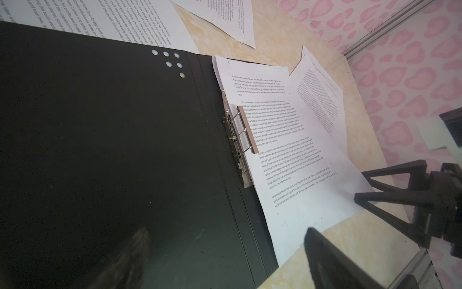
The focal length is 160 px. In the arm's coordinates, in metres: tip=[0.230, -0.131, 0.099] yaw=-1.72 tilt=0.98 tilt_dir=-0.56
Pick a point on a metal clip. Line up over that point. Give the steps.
Metal clip: at (241, 140)
Going straight down, the gripper lands at: (177, 229)
Gap right in the picture ~ 0.075 m
Gap up in the picture ~ 0.105 m
Picture right, in the arm's axes = (cos(yaw), sin(yaw)) = (cos(-1.72), sin(-1.72)) = (-0.149, -0.989)
Picture up, in the arm's axes = (-sin(yaw), cos(yaw)) = (0.989, -0.149)
Move = gap right * picture right + gap up * picture up = 0.075 * (-0.149, -0.989) + 0.105 * (0.989, -0.149) = (0.093, -0.090) m
Goal = tip + move = (0.230, -0.131) + (0.093, -0.090) = (0.323, -0.221) m
Length of the move = sqrt(0.093**2 + (-0.090)**2) = 0.129 m
Lined up before the move (within 0.02 m)? 0.129 >= 0.02, so no
